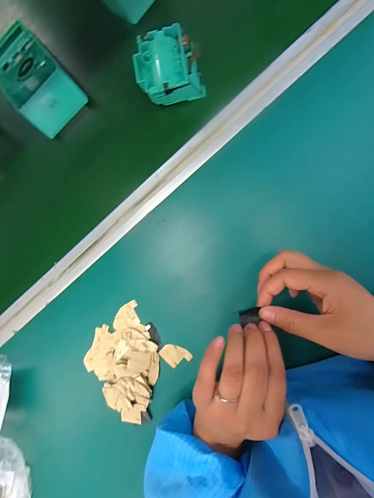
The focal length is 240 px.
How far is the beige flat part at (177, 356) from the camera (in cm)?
32.9
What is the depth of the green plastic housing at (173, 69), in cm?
30.9
